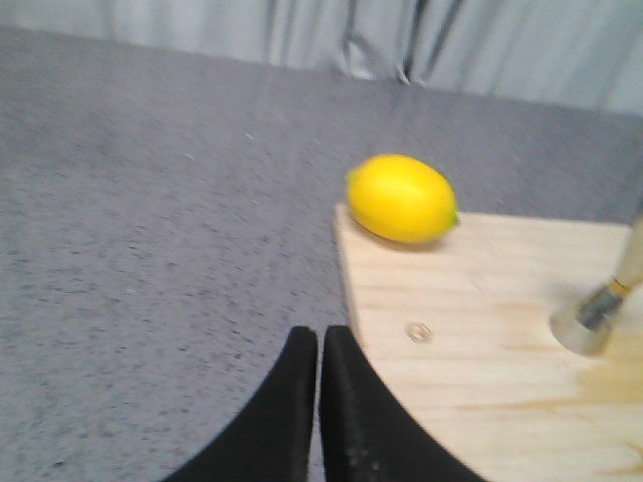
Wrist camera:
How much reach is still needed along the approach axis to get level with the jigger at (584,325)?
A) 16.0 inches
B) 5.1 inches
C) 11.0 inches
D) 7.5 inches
D)
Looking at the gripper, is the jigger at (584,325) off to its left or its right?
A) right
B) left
A)
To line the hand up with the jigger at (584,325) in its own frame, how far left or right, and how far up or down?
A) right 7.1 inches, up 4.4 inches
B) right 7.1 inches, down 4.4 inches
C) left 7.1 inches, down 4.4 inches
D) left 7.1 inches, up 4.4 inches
B)
